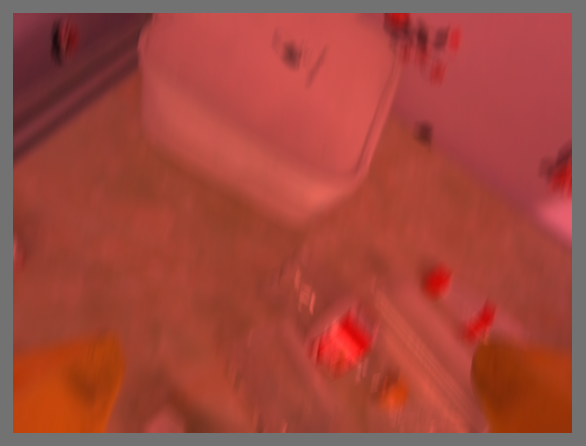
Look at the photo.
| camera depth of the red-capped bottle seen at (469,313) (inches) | 15.3 |
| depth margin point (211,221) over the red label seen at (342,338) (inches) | 2.3 |
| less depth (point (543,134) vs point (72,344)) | point (72,344) |
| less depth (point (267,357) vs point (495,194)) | point (267,357) |
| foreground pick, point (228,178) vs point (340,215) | point (228,178) |
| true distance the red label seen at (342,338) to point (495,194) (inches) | 16.3 |
